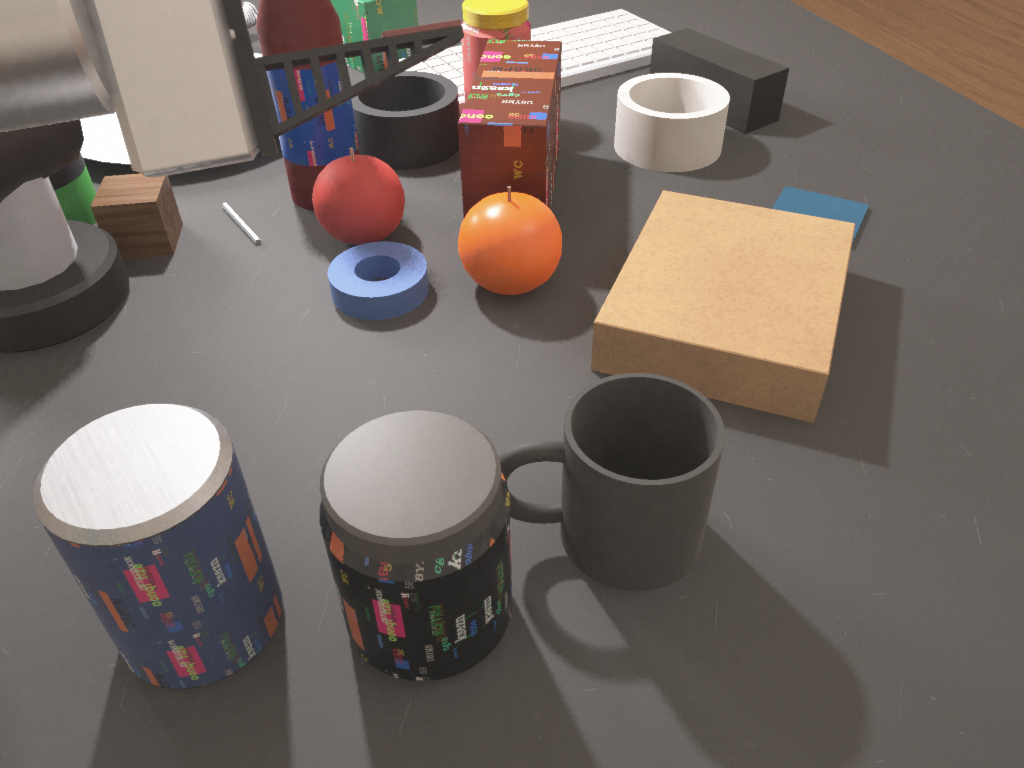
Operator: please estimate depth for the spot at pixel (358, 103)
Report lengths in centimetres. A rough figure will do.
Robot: 72 cm
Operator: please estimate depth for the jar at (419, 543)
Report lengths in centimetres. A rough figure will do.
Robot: 31 cm
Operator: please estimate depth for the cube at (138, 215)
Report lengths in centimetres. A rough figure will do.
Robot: 61 cm
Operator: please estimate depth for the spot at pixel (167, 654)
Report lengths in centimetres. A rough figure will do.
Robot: 35 cm
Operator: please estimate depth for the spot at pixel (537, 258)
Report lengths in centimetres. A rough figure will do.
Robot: 56 cm
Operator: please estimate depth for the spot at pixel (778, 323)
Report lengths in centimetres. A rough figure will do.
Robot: 50 cm
